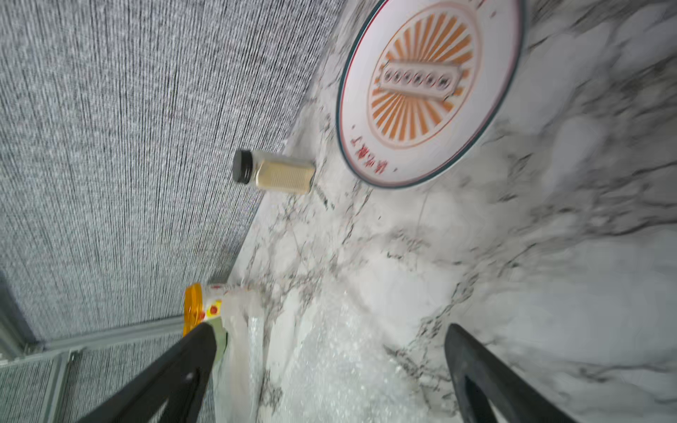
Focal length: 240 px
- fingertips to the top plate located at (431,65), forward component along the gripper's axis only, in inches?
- 6.8 inches
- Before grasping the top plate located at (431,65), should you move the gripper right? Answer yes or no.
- yes
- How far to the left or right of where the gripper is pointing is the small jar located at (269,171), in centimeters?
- 8.1 centimeters to the left
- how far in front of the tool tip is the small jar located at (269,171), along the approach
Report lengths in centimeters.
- 23.0 centimeters
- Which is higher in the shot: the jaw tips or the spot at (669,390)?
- the jaw tips
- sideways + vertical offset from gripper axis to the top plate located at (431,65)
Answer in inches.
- 3.4 inches to the right / 3.8 inches up
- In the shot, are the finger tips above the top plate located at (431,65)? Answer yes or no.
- no
